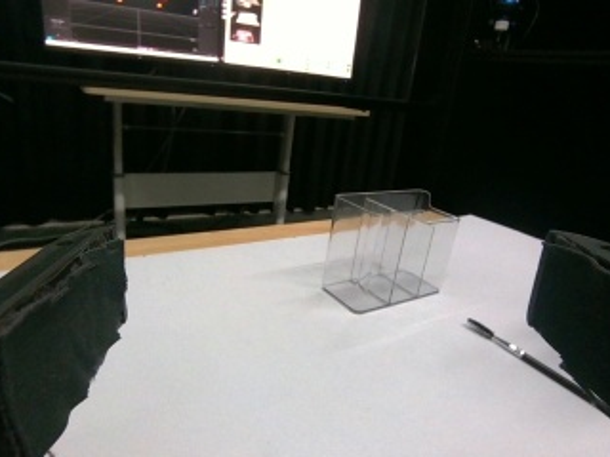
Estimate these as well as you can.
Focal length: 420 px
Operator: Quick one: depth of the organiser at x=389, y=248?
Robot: 0.39 m from the camera.
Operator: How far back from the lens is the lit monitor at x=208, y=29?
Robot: Close to 1.57 m.
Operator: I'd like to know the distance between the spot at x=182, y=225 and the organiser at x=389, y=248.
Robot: I'd say 1.97 m.
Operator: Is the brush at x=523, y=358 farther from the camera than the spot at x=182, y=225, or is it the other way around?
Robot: The spot at x=182, y=225 is more distant.
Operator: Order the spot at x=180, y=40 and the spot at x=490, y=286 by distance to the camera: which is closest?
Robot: The spot at x=490, y=286 is the nearer one.
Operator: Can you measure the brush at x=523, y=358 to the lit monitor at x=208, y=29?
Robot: Looks like 1.59 m.
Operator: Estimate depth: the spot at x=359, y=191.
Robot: Close to 2.89 m.
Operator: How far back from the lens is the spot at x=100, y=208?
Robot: Its depth is about 2.11 m.
